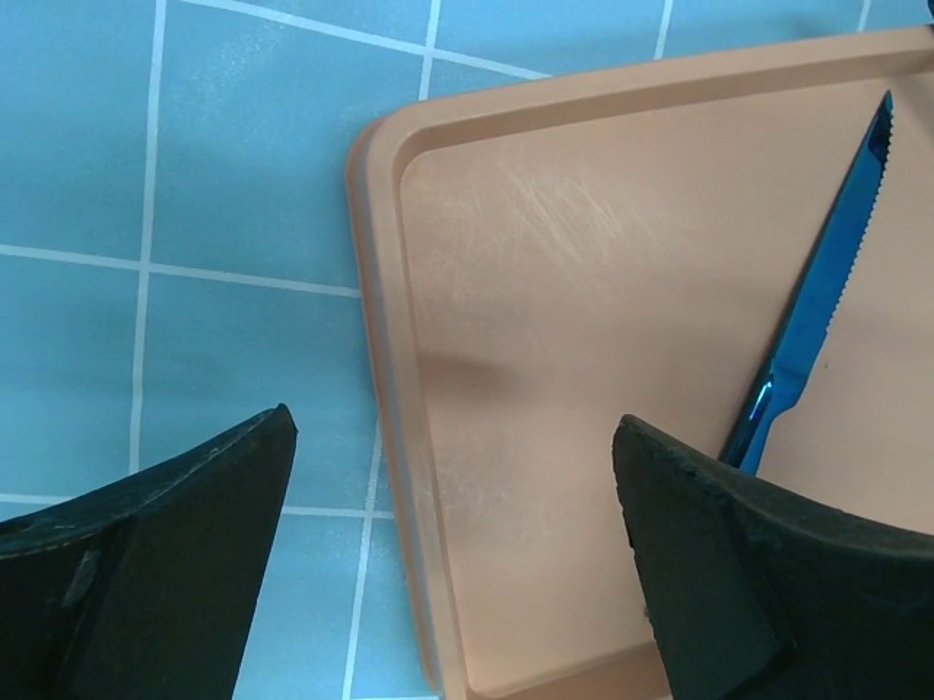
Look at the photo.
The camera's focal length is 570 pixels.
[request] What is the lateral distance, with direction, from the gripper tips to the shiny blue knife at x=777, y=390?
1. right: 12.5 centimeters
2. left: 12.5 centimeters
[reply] 1.
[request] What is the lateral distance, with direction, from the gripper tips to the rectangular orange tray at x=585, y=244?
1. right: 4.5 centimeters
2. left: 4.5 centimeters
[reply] 1.
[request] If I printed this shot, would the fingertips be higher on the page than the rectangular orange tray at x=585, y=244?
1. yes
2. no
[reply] 2.
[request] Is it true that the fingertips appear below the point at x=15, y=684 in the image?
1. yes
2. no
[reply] 2.
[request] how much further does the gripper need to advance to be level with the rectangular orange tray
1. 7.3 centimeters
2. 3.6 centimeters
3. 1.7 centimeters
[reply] 1.
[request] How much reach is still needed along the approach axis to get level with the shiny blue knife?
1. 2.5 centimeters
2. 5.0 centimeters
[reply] 2.
